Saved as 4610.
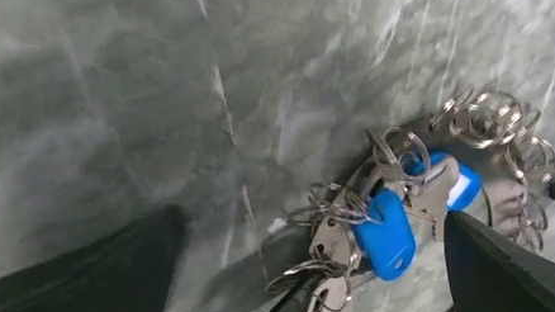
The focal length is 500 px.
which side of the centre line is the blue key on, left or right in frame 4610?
right
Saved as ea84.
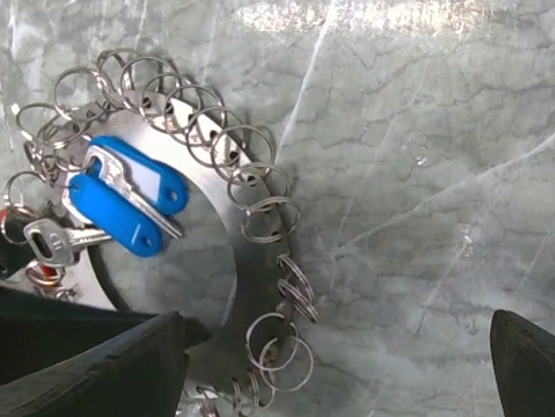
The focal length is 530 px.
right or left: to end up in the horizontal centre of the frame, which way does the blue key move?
right
